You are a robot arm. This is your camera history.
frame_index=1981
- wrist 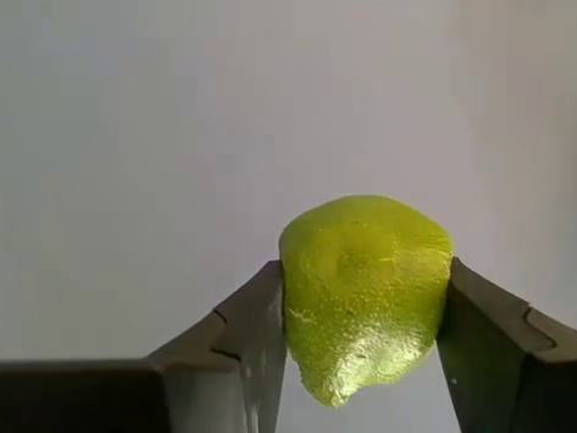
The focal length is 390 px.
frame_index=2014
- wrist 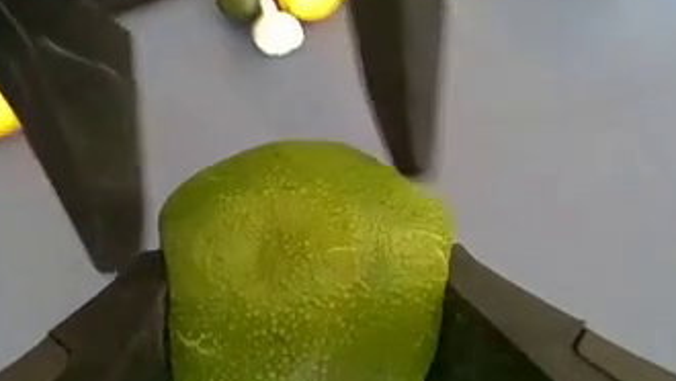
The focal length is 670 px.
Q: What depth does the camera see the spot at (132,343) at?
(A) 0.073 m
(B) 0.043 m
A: A
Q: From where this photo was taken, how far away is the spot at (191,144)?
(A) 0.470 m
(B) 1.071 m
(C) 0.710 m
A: A
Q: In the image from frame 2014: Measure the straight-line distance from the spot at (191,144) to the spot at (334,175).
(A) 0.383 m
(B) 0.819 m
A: A
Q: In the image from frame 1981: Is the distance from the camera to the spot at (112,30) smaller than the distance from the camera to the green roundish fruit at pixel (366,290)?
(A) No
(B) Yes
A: A
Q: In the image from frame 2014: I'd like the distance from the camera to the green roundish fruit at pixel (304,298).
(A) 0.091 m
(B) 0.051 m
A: A
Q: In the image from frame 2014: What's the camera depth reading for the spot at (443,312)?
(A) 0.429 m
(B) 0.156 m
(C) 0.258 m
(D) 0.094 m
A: D
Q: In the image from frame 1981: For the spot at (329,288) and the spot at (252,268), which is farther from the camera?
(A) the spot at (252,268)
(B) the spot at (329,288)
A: A
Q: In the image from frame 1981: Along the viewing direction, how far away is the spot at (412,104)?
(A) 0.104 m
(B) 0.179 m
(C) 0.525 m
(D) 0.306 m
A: D
